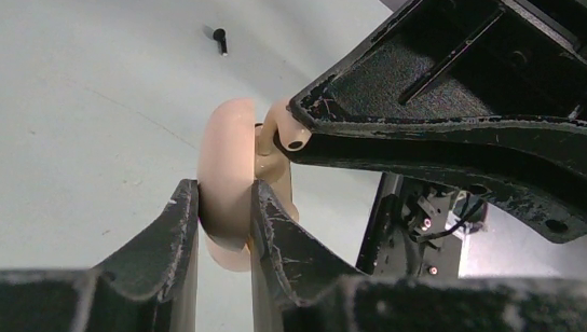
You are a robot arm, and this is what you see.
**At what distance from the camera does the spot at [205, 198] appear? [mm]**
139

**Guess how far the spot at [328, 57] is from the lens. [mm]**
629

**Is the spot at [403, 220] nearer the camera than the spot at [436, 30] is?**
No.

**Say how far the spot at [25, 87] is from the spot at [403, 220]. [mm]**
438

**Can you tell me whether the spot at [585, 14] or the spot at [25, 87] is closer to the camera?**
spot at [585, 14]

